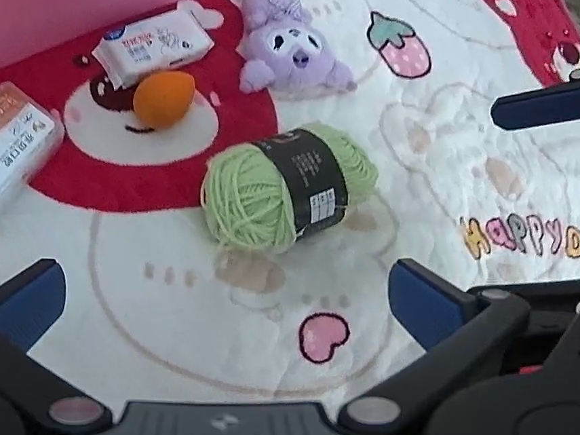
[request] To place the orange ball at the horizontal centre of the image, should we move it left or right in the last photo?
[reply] right
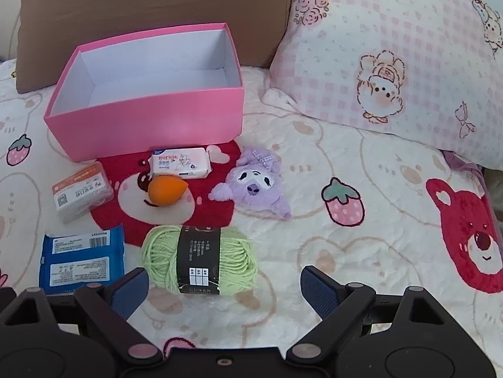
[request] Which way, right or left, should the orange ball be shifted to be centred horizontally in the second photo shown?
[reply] right
